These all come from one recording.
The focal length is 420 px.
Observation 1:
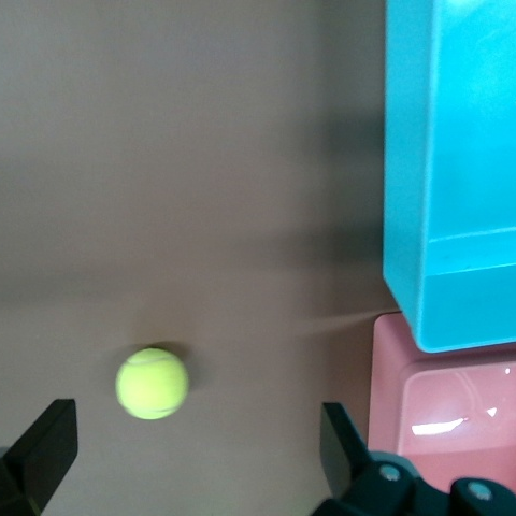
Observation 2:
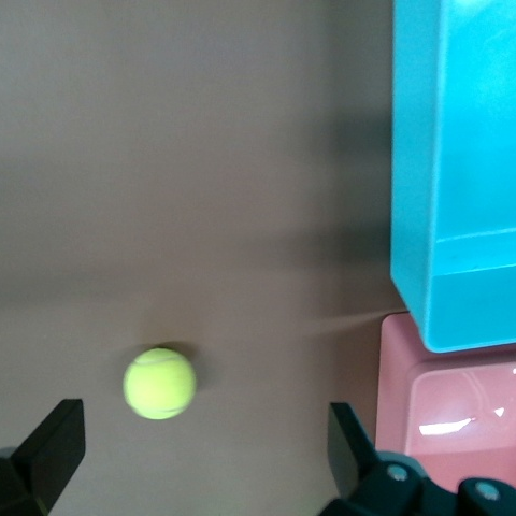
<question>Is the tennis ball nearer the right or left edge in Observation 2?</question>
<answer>left</answer>
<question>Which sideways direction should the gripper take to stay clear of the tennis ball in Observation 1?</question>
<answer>right</answer>
